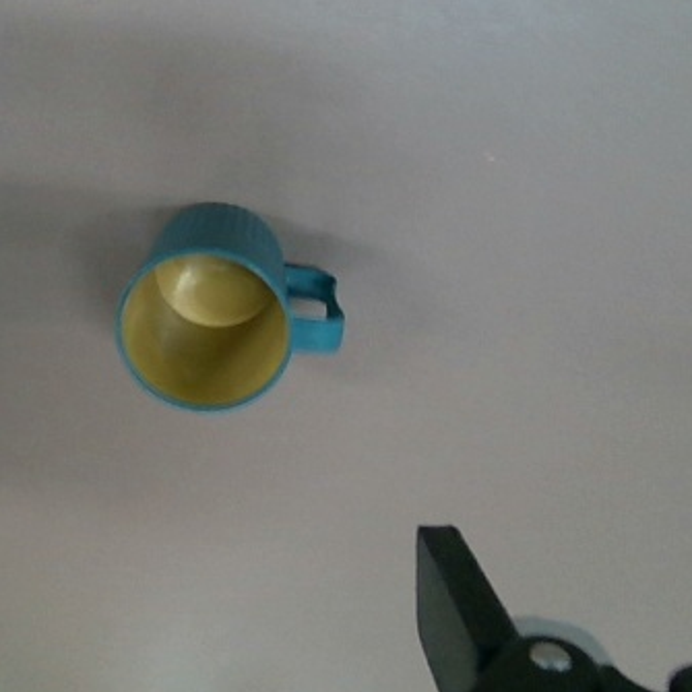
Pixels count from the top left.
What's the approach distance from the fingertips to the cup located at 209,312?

The gripper's remaining advance to be level with the cup located at 209,312 is 30.2 centimeters.

